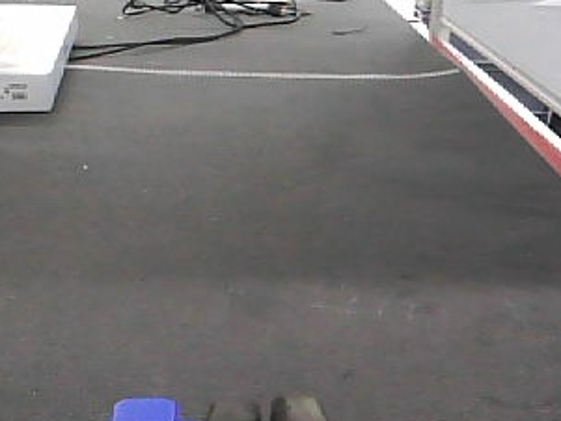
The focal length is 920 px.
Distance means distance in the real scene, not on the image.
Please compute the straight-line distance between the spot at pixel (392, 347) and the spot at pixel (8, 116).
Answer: I get 65.6 cm.
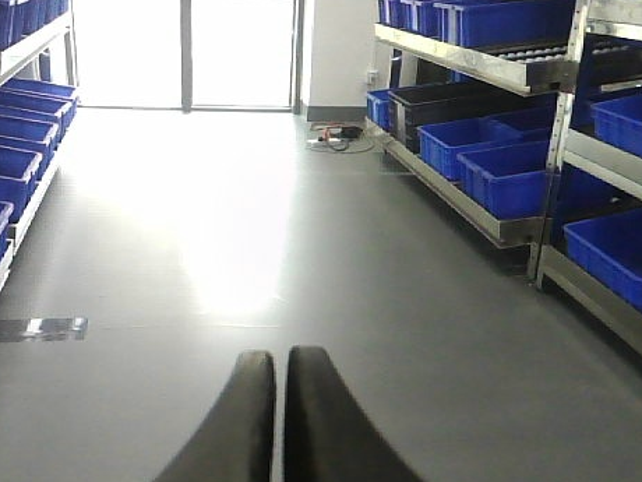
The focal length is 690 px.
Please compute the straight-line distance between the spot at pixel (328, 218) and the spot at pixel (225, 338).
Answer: I get 114.5 cm.
